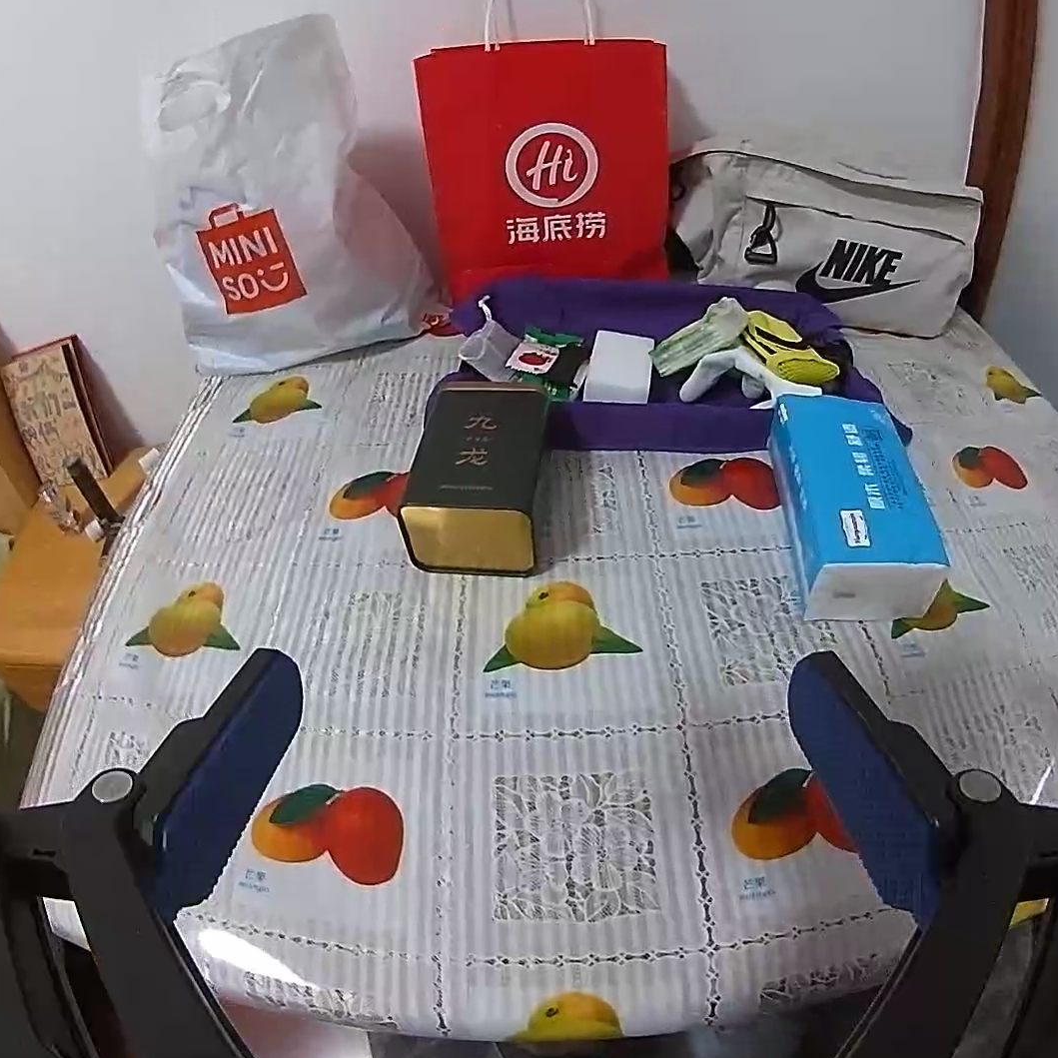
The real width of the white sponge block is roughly 5.1 centimetres.
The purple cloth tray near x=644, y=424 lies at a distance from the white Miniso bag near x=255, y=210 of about 35.8 centimetres.
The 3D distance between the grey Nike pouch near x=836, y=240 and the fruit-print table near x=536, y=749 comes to 52.9 centimetres.
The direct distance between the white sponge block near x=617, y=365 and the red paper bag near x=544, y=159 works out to 21.4 centimetres.
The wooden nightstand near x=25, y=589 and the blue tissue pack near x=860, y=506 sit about 92.4 centimetres from each other.
